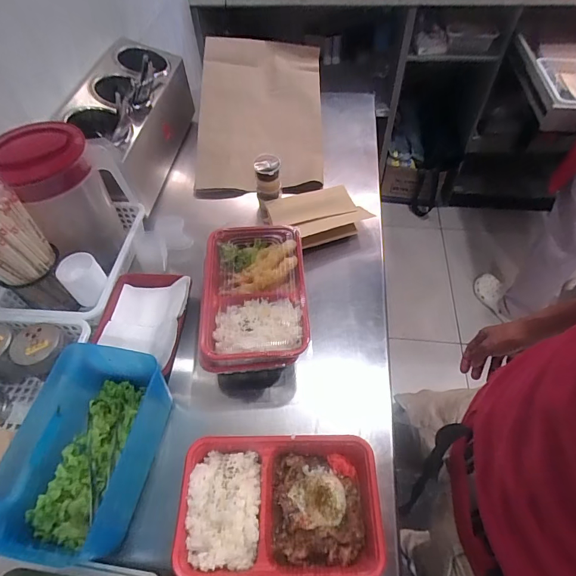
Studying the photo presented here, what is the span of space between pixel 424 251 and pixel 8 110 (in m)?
1.427

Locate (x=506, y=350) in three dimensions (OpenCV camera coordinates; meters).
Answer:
(0.323, 0.092, 0.570)

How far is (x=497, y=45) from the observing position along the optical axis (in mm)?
1259

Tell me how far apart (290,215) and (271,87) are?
1.219 feet

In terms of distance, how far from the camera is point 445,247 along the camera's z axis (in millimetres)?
1619

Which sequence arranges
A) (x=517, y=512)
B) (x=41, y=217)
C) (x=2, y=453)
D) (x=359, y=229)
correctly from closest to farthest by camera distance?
(x=517, y=512)
(x=2, y=453)
(x=41, y=217)
(x=359, y=229)

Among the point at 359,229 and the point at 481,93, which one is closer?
the point at 359,229

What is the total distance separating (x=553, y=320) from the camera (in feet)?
1.683

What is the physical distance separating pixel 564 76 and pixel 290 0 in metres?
0.830

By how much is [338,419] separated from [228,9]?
134.7 centimetres

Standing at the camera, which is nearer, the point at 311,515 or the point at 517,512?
the point at 517,512

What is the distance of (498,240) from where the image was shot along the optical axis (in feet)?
5.261

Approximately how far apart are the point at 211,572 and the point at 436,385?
1100 mm

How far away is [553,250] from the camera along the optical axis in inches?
45.16

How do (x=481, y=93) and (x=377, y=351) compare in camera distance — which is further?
(x=481, y=93)

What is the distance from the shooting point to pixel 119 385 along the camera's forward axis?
1.736ft

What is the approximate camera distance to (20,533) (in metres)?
0.418

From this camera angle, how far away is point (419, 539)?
0.942m

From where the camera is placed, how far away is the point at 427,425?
1.889ft

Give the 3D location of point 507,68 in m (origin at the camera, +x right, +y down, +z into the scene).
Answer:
(0.755, -0.757, 1.327)

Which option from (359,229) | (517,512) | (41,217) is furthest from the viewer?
(359,229)

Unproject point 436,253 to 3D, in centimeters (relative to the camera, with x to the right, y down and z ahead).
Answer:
(61.5, -14.2, 159.9)

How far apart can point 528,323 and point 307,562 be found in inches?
16.42
